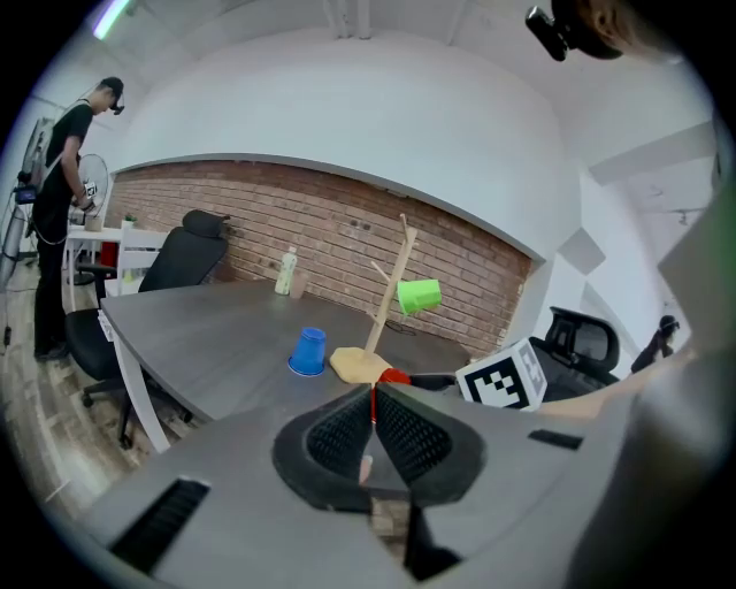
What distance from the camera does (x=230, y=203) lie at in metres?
0.889

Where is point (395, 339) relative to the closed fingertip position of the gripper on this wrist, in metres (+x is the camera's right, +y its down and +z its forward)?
(0.092, 0.132, 0.579)

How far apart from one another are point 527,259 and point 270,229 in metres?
1.635

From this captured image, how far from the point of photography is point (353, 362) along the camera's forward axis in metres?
0.399

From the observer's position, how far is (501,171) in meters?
0.712

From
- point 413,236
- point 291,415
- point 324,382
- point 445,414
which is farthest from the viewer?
point 413,236

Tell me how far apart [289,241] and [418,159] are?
2.683 ft

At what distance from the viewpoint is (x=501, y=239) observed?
89.0 cm

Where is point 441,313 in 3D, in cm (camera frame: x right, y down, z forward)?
(40.7, 10.9, 95.5)

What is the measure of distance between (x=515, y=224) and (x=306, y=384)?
1.168m

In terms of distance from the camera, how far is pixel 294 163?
2.617 feet

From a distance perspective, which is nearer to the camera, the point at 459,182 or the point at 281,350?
the point at 281,350

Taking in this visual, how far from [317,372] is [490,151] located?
130.5cm

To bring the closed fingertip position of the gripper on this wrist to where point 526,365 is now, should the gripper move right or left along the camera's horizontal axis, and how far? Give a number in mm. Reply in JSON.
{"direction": "right", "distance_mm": 141}

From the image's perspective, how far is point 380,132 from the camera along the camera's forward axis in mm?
706

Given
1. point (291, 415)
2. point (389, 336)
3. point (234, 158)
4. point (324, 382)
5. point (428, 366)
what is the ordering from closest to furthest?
1. point (291, 415)
2. point (324, 382)
3. point (428, 366)
4. point (389, 336)
5. point (234, 158)

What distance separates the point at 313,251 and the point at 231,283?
448 millimetres

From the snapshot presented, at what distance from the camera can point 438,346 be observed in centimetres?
77.8

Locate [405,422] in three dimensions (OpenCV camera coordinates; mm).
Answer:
(17, 64, 74)

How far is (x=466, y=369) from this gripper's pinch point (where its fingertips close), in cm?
10.4

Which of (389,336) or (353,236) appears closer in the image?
(389,336)

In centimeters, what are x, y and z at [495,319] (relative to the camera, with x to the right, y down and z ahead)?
(79.1, 15.7, 95.8)

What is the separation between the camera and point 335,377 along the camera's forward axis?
0.335 metres

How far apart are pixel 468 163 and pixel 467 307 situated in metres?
0.807

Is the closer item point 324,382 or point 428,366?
point 324,382

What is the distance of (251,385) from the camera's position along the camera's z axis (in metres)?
0.229

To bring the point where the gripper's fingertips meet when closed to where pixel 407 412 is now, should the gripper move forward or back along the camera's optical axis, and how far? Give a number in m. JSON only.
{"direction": "back", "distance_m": 0.037}
